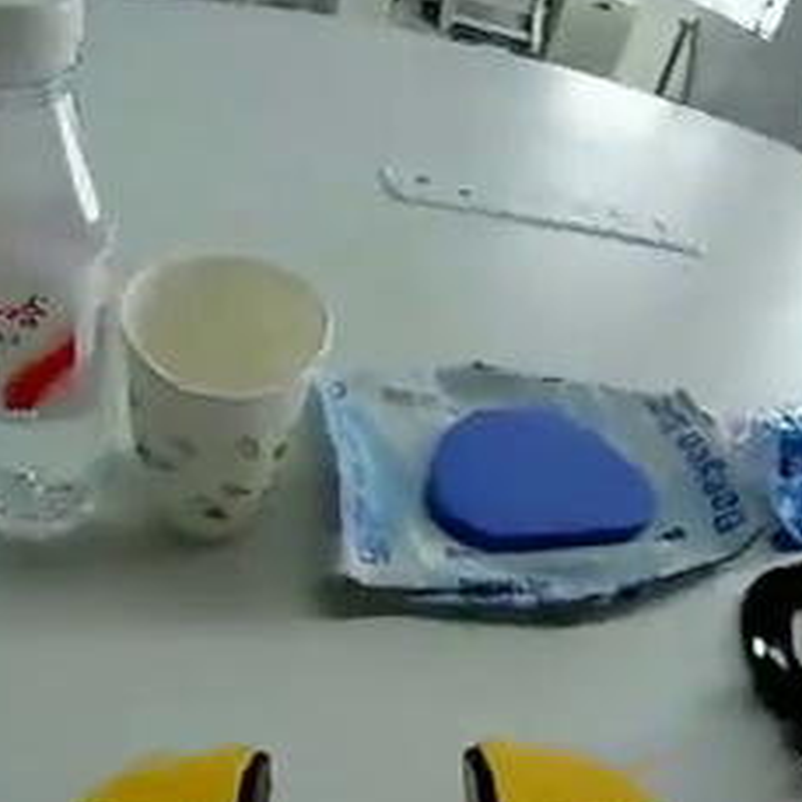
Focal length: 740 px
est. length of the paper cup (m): 0.095
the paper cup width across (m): 0.052
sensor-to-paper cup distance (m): 0.261
